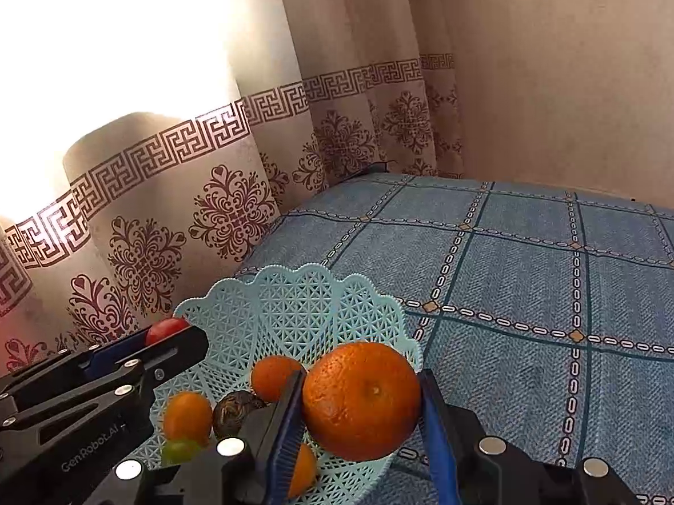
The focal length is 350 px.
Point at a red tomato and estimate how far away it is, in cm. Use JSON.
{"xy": [163, 329], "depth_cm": 16.0}
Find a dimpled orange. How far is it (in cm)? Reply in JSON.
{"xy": [363, 393], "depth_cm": 9.7}
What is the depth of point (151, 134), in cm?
34.4
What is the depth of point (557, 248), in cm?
32.5
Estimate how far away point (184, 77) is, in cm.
32.4
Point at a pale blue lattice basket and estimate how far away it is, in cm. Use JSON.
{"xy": [299, 313], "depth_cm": 28.3}
